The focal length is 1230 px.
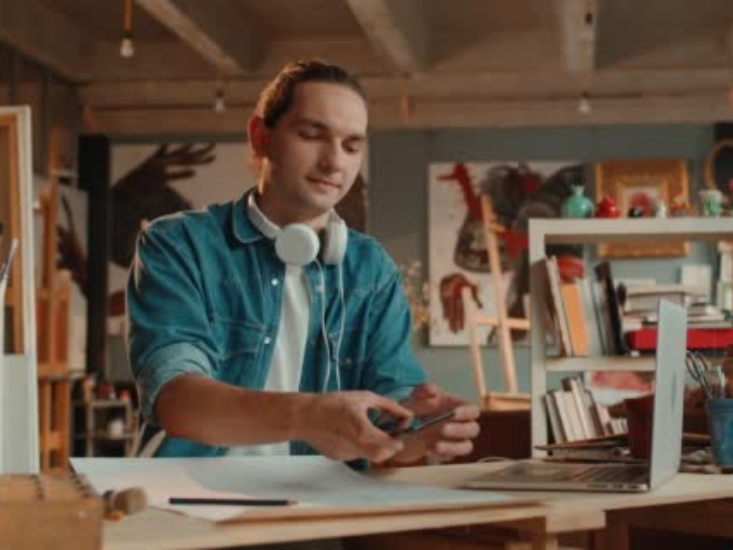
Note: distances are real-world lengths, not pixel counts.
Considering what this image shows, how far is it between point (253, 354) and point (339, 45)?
6.75 m

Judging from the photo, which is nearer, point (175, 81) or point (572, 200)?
point (572, 200)

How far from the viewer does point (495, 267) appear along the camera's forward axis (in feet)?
25.2

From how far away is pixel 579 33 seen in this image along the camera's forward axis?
6773mm

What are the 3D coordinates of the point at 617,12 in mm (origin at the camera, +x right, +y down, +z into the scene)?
(1555, -1626, 7550)

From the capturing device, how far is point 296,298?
1907 millimetres

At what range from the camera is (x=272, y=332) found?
6.18ft

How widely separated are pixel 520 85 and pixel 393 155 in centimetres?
108

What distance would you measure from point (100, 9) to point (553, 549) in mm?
7089

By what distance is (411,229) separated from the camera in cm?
864

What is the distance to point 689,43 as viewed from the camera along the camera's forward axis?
8.11 meters

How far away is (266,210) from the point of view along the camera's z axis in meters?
1.91

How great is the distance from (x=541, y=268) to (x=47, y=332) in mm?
4159

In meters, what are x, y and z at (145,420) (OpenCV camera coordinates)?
(-0.30, 0.20, 1.71)

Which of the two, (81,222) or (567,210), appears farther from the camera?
(81,222)

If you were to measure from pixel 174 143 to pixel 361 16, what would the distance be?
2.70 metres

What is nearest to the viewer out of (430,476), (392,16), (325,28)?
(430,476)

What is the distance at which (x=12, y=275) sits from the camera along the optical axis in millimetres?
3021

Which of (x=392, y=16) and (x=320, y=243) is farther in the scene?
(x=392, y=16)

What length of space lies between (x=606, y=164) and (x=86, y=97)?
366 centimetres

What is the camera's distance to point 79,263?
28.5 feet

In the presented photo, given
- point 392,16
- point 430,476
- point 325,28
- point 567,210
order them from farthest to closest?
point 325,28 > point 392,16 > point 567,210 > point 430,476

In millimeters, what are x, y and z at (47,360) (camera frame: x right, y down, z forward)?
(-1860, 496, 7245)
